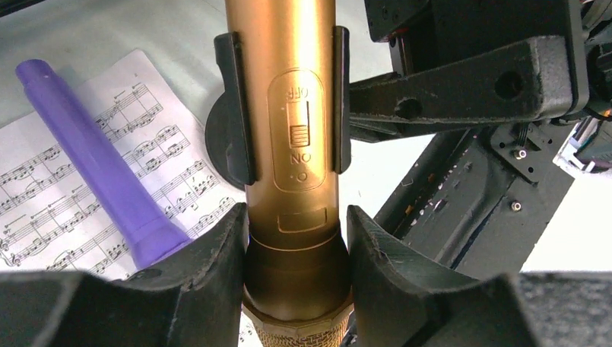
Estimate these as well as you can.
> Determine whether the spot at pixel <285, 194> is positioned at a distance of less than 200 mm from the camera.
Yes.
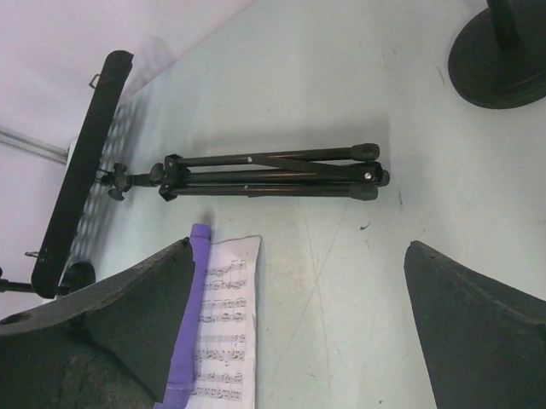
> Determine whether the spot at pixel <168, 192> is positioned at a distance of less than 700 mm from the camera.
Yes.
